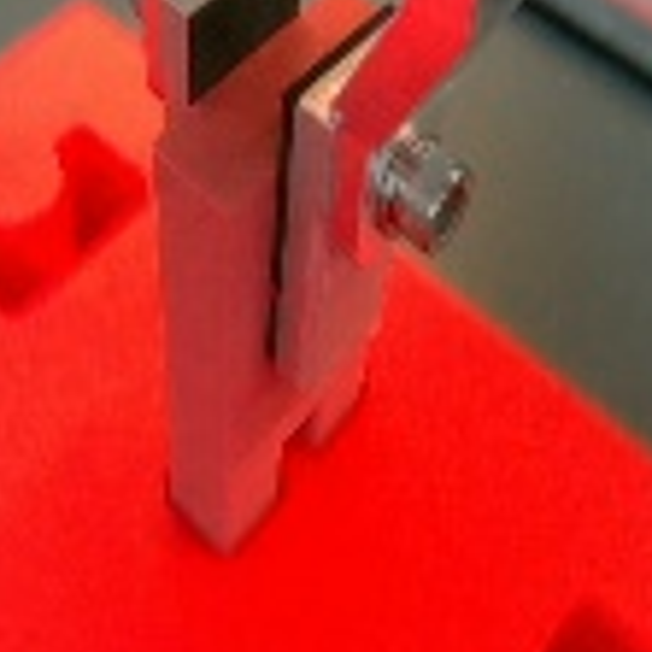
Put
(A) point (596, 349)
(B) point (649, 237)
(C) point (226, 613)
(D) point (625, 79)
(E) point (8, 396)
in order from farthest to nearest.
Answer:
(D) point (625, 79) → (B) point (649, 237) → (A) point (596, 349) → (E) point (8, 396) → (C) point (226, 613)

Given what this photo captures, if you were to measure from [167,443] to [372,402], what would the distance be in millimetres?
43

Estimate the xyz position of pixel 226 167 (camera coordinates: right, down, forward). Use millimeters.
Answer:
(-13, -15, 120)

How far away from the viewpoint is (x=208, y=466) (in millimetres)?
152

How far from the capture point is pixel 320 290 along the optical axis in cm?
12.7

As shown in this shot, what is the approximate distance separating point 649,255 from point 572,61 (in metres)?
0.066

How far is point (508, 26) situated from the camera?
0.324 m

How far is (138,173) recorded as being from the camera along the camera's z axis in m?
0.212

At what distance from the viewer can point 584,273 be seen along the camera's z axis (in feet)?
0.883

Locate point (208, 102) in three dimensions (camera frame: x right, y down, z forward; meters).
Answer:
(-0.016, -0.022, 0.124)

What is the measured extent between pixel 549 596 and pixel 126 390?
84 mm

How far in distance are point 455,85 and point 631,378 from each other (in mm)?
96

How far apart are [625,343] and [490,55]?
9.4cm

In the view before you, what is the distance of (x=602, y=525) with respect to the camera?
170 millimetres

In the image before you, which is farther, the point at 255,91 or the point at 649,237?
the point at 649,237

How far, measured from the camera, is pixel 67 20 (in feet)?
0.784

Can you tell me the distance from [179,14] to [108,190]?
0.109m

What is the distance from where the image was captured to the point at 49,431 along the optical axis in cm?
17.3

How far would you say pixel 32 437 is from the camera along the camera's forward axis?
17.2cm

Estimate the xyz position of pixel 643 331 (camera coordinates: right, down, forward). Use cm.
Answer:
(8.4, 0.2, 25.9)

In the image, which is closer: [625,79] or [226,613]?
[226,613]

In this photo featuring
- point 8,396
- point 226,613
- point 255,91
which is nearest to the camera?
point 255,91
